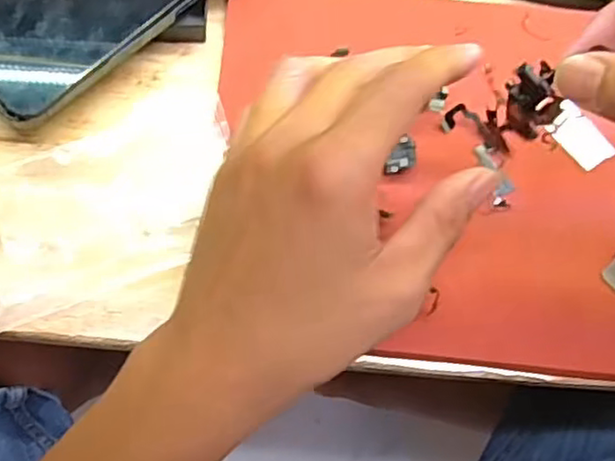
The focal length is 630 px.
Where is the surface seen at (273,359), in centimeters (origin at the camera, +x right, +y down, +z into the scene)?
(-1.2, 4.2, 20.5)

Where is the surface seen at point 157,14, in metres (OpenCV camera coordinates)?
(-0.075, -0.106, 0.312)

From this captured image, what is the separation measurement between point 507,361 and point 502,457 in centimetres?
22.4

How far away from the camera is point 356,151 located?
0.653ft

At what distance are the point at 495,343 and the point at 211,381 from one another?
0.543 feet

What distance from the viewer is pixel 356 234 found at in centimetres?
20.2

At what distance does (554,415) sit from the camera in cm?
54.9

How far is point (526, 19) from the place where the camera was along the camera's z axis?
0.361m

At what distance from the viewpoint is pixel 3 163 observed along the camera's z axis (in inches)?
12.13

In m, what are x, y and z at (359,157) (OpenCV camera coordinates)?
(0.015, -0.022, 0.199)

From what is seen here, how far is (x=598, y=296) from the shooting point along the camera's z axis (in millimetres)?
322

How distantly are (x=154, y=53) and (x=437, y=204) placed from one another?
0.620 ft

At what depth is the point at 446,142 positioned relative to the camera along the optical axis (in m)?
0.336

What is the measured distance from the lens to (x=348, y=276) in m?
0.204

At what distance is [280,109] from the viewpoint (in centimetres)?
22.5

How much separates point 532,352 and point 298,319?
16.1 cm
